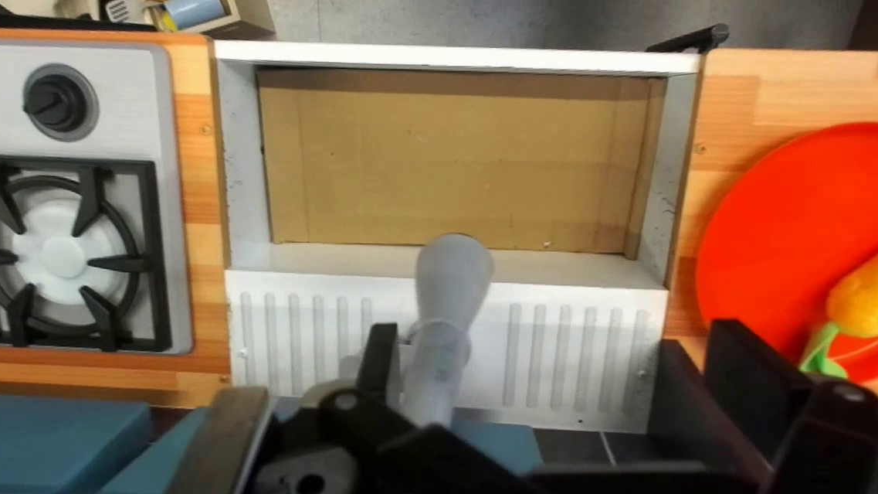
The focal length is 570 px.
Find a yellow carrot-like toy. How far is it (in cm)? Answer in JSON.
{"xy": [869, 300], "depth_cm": 36.3}
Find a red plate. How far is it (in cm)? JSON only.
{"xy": [851, 184], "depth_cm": 37.4}
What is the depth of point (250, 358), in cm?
44.1
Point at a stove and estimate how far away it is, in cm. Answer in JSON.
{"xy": [76, 256], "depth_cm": 39.5}
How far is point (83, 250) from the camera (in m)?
0.394
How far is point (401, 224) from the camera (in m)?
0.502
